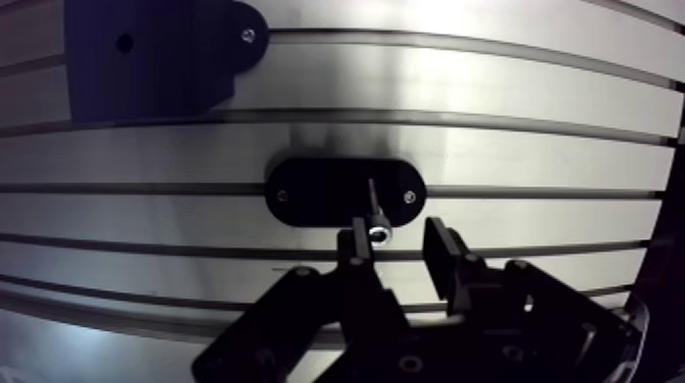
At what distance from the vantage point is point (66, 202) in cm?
26.3

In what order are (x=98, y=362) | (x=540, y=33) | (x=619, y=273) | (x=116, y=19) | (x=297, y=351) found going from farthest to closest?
(x=98, y=362)
(x=619, y=273)
(x=540, y=33)
(x=116, y=19)
(x=297, y=351)

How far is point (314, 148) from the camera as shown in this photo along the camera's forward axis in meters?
0.249

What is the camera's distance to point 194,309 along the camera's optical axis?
301 millimetres

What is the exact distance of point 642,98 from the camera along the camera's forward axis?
22.8 cm

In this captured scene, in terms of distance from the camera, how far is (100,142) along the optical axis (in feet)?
0.805

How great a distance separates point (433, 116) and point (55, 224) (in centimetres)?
30.8

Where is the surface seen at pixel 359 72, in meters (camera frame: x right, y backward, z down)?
(0.019, -0.230, -0.075)

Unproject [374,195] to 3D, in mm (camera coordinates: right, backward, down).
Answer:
(28, -234, 0)

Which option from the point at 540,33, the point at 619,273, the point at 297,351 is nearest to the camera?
the point at 297,351

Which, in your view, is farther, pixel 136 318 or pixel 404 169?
pixel 136 318

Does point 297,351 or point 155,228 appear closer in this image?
point 297,351

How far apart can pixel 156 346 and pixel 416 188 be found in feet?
0.832

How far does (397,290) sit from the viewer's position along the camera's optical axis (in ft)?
0.952

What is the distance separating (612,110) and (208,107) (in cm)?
27.9

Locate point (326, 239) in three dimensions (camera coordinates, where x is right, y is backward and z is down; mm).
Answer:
(-1, -274, 31)

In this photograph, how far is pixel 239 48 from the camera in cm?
21.5

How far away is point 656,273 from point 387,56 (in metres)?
0.356

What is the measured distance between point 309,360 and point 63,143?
10.37 inches

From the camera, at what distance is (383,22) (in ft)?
0.712

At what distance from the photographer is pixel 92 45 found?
15.5 cm

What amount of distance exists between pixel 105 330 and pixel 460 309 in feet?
1.024
